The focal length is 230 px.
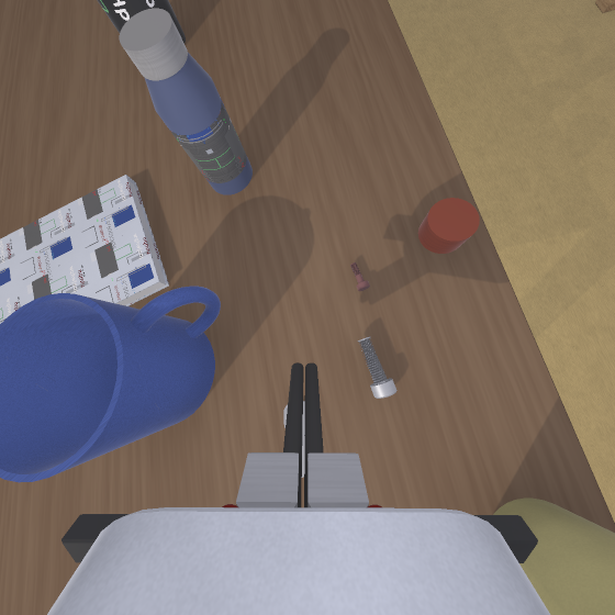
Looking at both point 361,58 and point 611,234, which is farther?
point 611,234

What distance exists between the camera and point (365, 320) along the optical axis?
6.81 inches

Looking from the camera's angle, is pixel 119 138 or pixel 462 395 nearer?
pixel 462 395

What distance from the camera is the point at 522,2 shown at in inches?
45.10

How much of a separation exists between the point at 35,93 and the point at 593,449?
1.527m

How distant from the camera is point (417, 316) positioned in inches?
6.64

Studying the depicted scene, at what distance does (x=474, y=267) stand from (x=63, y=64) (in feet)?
1.708

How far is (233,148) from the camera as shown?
0.584 ft

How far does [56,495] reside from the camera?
6.88 inches

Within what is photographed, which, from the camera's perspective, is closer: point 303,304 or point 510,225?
point 303,304

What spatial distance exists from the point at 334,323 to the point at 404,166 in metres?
0.148

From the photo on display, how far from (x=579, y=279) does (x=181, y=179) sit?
1.300 m

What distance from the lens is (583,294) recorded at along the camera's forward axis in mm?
840

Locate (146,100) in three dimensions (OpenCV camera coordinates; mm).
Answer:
(-177, -228, 252)

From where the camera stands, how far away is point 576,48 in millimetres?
1054

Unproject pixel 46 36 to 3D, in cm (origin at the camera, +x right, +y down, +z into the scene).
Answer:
(-34.3, -35.6, 30.0)

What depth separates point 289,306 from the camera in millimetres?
183
